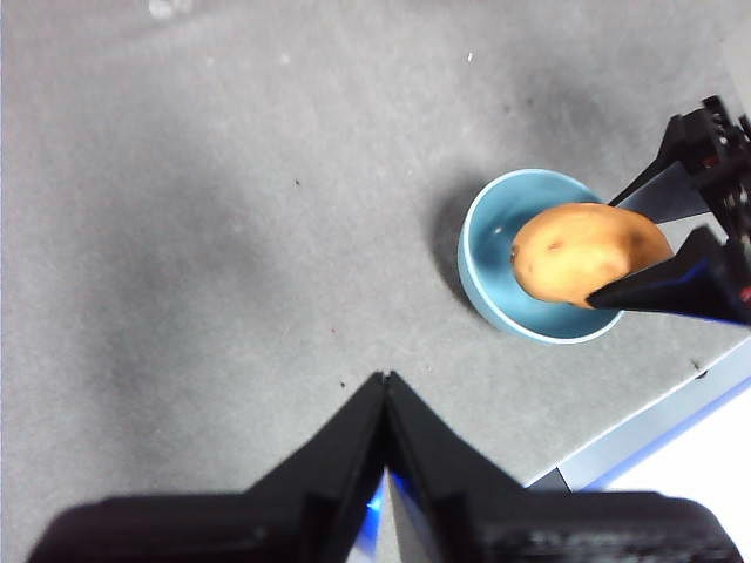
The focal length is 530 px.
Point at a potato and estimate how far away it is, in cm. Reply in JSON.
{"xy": [575, 246], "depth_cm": 28.0}
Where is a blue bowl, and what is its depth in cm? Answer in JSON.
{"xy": [520, 194], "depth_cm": 37.2}
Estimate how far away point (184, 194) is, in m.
0.363
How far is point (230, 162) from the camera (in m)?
0.377
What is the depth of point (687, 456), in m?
0.384
